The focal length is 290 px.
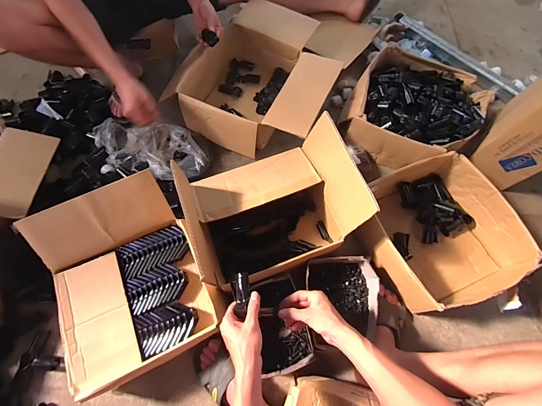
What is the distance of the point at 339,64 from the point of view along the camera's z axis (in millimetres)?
862

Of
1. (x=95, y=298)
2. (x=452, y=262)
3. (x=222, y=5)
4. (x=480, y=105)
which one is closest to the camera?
(x=95, y=298)

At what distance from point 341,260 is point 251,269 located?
0.766 ft

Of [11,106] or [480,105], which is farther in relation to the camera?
[11,106]

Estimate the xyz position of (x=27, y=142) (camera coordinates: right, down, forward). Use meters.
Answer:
(-0.671, -0.168, 0.801)

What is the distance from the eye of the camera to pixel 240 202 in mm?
689

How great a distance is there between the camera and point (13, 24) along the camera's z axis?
66.3 centimetres

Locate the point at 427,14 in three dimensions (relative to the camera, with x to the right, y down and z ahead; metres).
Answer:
(0.619, -0.747, 1.147)

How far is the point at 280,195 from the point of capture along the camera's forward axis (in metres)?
0.69

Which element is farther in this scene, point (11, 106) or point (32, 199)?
point (11, 106)

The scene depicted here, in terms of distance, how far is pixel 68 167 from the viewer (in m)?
0.93

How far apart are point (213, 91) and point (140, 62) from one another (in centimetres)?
27.9

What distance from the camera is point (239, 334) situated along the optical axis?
0.49 metres

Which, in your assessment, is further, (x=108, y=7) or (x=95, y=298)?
(x=108, y=7)

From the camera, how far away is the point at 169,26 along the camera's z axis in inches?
40.38

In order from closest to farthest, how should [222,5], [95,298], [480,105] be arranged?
1. [95,298]
2. [480,105]
3. [222,5]

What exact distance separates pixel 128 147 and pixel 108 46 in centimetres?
28.5

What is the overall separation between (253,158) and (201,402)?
64.7 cm

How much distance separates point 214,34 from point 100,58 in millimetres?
318

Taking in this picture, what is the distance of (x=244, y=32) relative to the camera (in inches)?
38.57

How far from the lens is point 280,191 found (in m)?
0.69

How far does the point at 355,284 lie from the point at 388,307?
94 mm

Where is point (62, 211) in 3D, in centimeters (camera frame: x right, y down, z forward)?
(-45.1, 1.8, 62.8)
